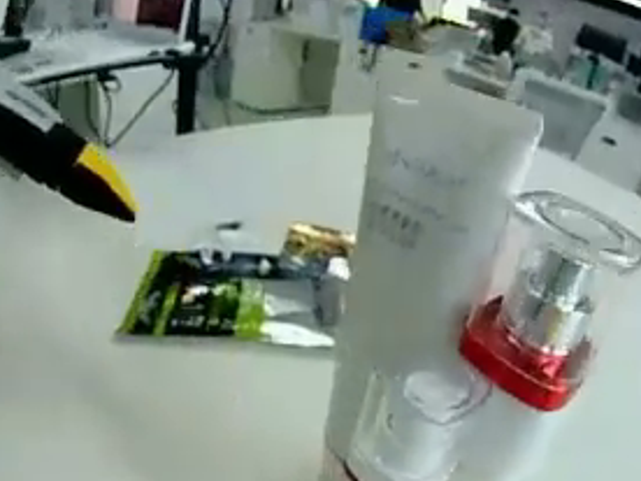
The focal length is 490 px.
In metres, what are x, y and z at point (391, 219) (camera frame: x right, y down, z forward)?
(0.022, -0.007, 0.152)

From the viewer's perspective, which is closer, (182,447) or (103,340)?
(182,447)

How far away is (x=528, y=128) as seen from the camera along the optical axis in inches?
4.70

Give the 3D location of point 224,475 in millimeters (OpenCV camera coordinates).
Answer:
(-48, 113, 216)

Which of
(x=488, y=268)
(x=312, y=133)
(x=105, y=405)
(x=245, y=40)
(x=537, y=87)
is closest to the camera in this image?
(x=488, y=268)

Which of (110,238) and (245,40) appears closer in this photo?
(110,238)

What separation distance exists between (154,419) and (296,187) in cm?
35.6

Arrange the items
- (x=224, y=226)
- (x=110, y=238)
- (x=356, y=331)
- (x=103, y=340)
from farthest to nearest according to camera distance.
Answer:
(x=224, y=226) → (x=110, y=238) → (x=103, y=340) → (x=356, y=331)

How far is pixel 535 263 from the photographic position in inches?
4.93

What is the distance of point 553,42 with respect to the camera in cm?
457.3

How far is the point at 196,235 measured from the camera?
0.43 meters

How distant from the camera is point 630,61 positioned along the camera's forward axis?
4069 mm

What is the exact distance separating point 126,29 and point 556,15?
16.645ft

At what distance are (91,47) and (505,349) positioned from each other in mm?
783

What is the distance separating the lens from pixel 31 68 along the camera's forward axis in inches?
22.32

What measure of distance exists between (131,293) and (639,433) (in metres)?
0.38

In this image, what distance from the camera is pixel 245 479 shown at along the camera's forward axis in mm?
216

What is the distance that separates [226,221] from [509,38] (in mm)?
4972

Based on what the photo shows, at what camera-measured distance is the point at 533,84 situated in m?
1.62

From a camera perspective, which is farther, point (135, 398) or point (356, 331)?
point (135, 398)

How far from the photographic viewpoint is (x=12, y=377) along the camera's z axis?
249mm

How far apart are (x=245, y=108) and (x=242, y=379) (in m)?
3.85

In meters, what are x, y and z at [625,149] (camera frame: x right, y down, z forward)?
(1.419, -0.501, 1.984)
